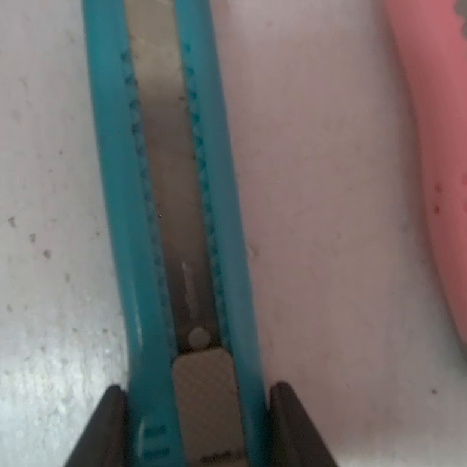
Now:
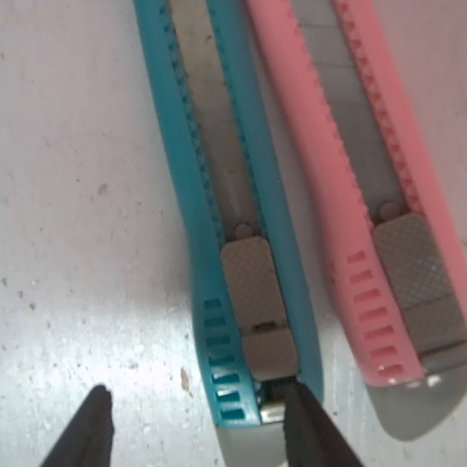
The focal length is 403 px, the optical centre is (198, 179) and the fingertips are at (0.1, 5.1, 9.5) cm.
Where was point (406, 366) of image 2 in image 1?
out of view
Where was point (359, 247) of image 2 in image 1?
out of view
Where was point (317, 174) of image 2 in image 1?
[421, 70]
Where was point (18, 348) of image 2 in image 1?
[27, 308]
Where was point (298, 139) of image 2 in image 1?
[398, 23]
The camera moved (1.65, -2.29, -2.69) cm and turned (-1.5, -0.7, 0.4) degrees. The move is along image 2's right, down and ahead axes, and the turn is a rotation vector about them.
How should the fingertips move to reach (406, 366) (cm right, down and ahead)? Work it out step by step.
In image 1: out of view, so can't triangulate
Depth ≈ 10.5 cm
Right of the camera ≈ 5.4 cm
Down from the camera ≈ 4.5 cm
Offset = (right, down, depth) - fingertips = (5.4, 4.5, 10.5) - (0.1, 5.1, 9.5) = (5.3, -0.6, 1.0) cm
Between the fingers? no
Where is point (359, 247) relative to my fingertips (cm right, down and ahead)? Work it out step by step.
In image 1: out of view, so can't triangulate
Depth ≈ 10.6 cm
Right of the camera = (x - centre x) · depth / focal length = (359 - 198) · 10.6 / 403 = 4.2 cm
Down from the camera = (y - centre y) · depth / focal length = (247 - 179) · 10.6 / 403 = 1.8 cm
Offset = (right, down, depth) - fingertips = (4.2, 1.8, 10.6) - (0.1, 5.1, 9.5) = (4.1, -3.3, 1.1) cm
Between the fingers? no
